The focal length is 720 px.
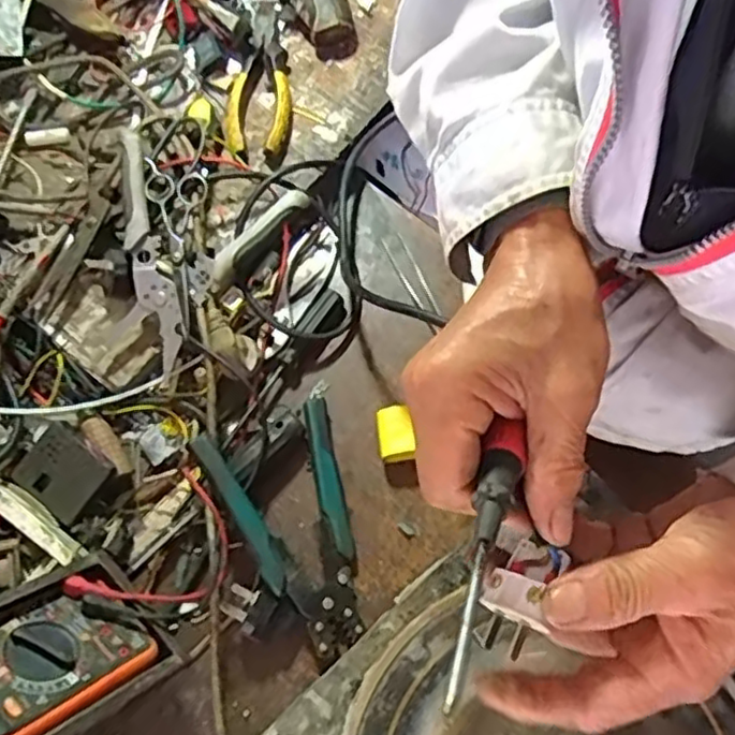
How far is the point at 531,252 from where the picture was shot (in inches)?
11.99

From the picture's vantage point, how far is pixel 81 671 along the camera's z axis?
0.455 m

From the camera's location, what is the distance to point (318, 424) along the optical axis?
56.2cm

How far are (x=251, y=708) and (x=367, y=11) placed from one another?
0.601 m

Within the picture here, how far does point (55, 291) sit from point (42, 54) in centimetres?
23.9

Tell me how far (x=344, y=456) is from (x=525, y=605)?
29.3cm

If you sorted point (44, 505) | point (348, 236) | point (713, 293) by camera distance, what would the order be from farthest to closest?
point (348, 236) > point (44, 505) > point (713, 293)

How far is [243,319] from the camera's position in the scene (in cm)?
60.7

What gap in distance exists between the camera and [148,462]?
573mm

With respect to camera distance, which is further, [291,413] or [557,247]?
[291,413]

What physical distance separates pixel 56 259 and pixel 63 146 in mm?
119

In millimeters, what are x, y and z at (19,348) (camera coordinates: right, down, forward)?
(-280, -16, 593)

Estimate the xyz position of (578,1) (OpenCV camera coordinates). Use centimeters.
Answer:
(8.5, -14.7, 28.4)

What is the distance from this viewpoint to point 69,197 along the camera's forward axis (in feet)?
2.003

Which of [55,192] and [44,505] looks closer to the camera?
[44,505]

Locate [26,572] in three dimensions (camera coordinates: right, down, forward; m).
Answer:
(-0.239, 0.143, 0.519)

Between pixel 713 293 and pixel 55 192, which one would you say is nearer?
pixel 713 293

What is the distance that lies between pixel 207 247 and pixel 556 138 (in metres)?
0.353

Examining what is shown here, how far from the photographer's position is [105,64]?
2.110ft

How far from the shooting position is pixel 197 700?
0.516m

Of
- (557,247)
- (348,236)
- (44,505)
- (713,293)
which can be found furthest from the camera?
(348,236)

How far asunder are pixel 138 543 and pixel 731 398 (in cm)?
41.8

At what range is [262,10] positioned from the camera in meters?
0.650
